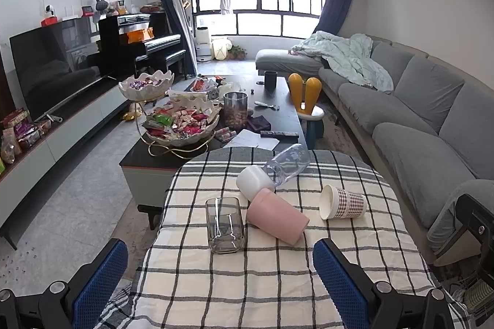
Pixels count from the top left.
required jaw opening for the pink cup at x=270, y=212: 6.6 cm
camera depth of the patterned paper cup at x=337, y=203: 39.6 cm
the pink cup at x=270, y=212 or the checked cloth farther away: the pink cup
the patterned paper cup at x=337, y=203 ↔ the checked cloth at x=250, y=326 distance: 27.8 cm
